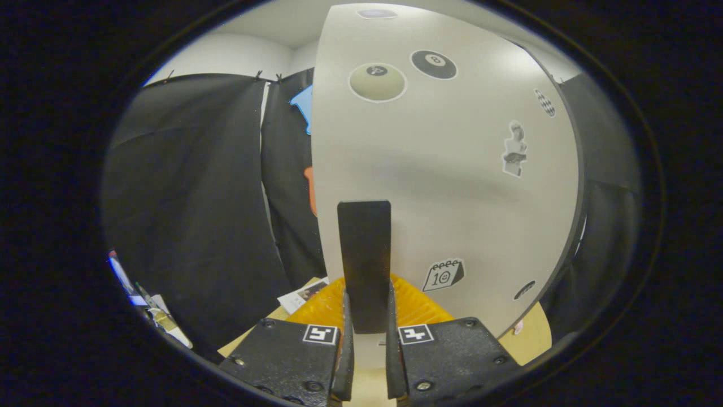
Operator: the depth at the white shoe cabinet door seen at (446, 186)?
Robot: 5.8 inches.
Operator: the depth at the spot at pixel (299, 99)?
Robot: 34.1 inches.
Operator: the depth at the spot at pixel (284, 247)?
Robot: 43.0 inches.
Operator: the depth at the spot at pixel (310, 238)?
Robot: 40.6 inches.
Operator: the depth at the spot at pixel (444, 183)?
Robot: 5.8 inches.
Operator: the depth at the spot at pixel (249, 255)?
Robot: 35.2 inches.
